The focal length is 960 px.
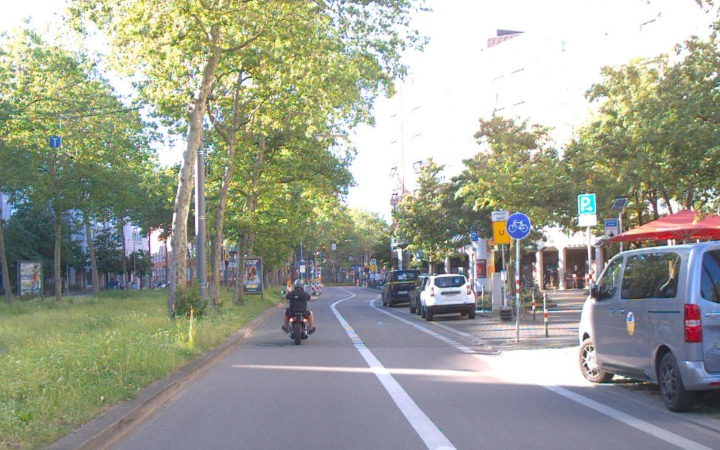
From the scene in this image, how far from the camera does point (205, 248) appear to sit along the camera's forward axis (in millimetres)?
31048

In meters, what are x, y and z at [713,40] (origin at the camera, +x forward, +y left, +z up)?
(22.86, -8.20, 4.08)

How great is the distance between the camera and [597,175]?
49935mm

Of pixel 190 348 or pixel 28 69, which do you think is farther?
pixel 28 69

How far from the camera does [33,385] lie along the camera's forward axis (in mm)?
10384

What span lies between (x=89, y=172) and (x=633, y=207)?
34408 millimetres

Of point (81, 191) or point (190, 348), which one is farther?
point (81, 191)

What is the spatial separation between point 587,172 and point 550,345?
26.8 m

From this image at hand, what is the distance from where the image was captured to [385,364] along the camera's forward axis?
18.3 m

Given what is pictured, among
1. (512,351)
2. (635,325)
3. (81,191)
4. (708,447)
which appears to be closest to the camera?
(708,447)

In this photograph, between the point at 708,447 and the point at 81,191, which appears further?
the point at 81,191

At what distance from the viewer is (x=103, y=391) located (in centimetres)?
1154

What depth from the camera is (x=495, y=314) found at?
125 feet

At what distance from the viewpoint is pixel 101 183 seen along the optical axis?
6308 cm

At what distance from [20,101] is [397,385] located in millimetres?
39521

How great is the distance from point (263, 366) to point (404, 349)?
5.39m

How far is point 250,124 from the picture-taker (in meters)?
41.1

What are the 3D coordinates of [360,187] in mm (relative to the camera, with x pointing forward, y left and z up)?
(56068, -20, 2085)

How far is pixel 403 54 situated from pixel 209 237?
11.5 meters

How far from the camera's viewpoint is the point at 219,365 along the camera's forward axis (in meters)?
18.3

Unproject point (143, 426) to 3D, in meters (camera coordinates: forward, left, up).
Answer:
(10.31, 2.34, -2.08)

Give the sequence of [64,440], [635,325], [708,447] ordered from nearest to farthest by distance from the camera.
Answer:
[64,440] < [708,447] < [635,325]

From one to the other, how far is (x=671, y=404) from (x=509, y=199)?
971 inches
